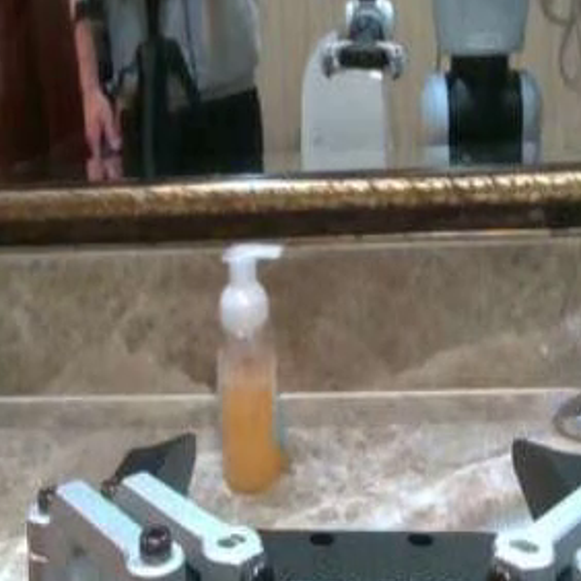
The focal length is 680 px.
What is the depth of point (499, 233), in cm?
58.2
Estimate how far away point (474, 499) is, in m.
0.480
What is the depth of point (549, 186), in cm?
56.8
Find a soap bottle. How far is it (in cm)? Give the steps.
Location: (246, 359)
Edge pixels: (219, 369), (274, 368)
Size in the image = √((274 − 219)² + (369 − 368)²) = 55 px
Real size ≈ 4.1 cm
Distance = focal length × real size / size in the image = 680 × 4.1 / 55 = 50.7 cm
